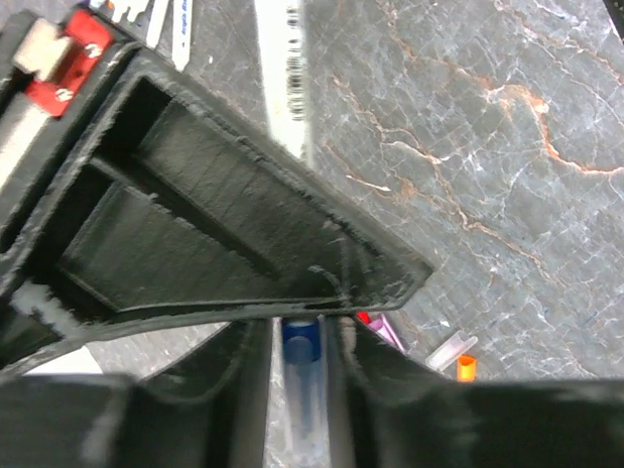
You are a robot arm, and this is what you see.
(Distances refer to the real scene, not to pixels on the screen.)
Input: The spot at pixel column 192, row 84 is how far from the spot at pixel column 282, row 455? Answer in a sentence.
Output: The segment joining the spot at pixel column 282, row 455 and the spot at pixel column 192, row 84 has a length of 48.4 cm.
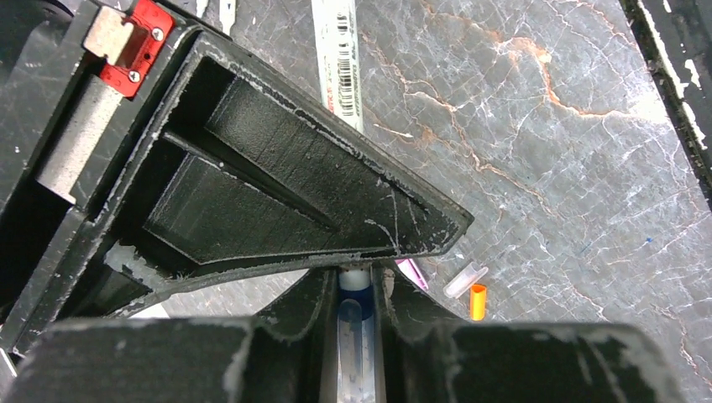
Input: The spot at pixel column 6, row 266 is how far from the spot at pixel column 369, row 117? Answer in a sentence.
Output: The segment joining the spot at pixel column 369, row 117 and the spot at pixel column 6, row 266 has a length of 24.0 cm.
